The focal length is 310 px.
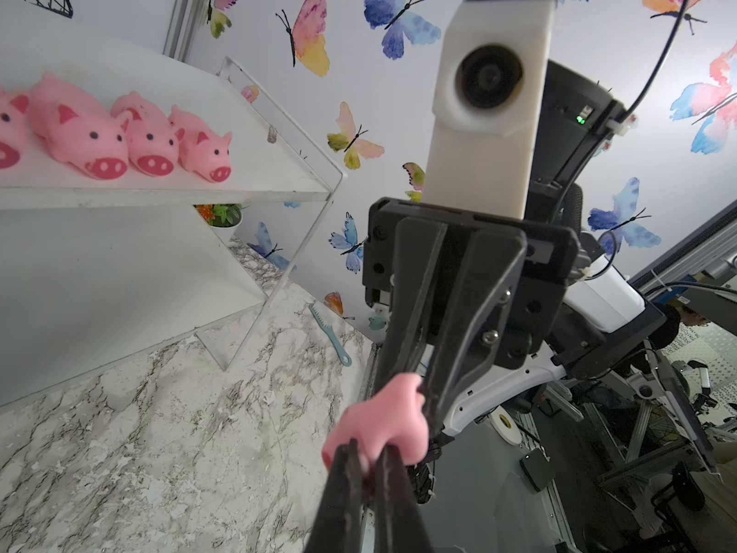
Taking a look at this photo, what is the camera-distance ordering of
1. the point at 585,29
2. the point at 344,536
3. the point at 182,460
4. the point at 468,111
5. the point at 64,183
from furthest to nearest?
the point at 585,29, the point at 182,460, the point at 64,183, the point at 468,111, the point at 344,536

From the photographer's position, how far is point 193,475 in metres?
0.38

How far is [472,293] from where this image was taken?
106 mm

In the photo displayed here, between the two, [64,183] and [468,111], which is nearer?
[468,111]

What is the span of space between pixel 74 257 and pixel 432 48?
602 millimetres

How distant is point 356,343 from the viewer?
2.488ft

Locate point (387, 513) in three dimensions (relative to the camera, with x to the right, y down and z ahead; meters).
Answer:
(0.004, 0.046, 0.064)

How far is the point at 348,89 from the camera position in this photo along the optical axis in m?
0.61

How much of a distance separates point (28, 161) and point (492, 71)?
19.2cm

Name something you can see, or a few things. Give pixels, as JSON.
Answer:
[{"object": "pig", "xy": [386, 421]}]

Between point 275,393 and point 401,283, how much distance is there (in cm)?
48.5

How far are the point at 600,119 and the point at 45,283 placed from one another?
0.43m

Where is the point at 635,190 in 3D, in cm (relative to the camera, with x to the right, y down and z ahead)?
(49.3, -14.9, 58.9)

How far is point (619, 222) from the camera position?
617mm

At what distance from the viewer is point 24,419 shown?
0.32 m

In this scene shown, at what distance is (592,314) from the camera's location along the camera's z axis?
35.5 cm

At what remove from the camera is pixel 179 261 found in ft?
1.23
